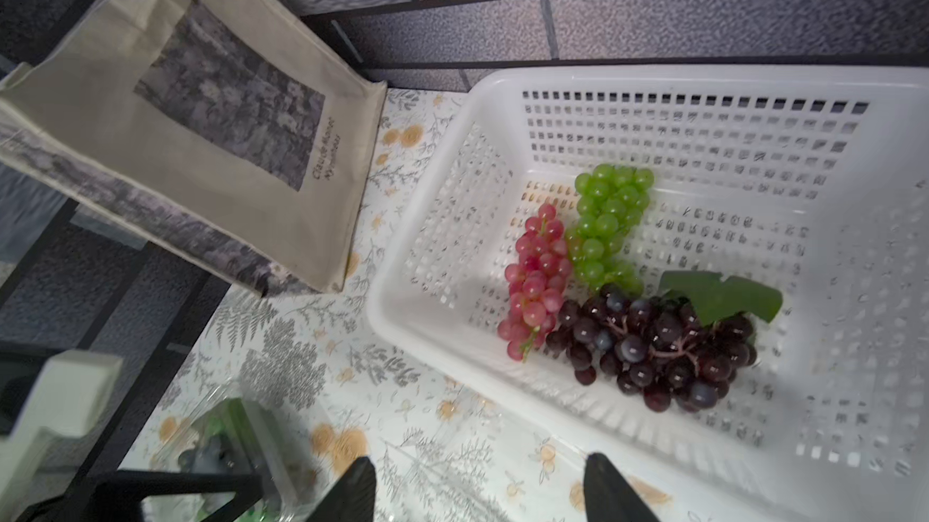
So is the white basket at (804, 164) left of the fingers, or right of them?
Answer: For alignment with the white basket at (804, 164), the direction of travel is right.
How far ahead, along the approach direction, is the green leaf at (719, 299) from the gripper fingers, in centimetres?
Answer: Looking down the gripper's axis, the fingertips are behind the green leaf at (719, 299) by 14.1 centimetres.
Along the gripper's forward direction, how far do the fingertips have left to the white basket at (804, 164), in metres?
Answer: In the pointing direction, the distance still to close between the jaws and the white basket at (804, 164) is 0.225 metres.
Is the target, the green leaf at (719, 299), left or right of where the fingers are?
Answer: In this image, the green leaf at (719, 299) sits on the gripper's right.
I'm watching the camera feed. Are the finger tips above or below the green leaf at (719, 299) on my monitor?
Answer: The finger tips appear below the green leaf at (719, 299) in the image.
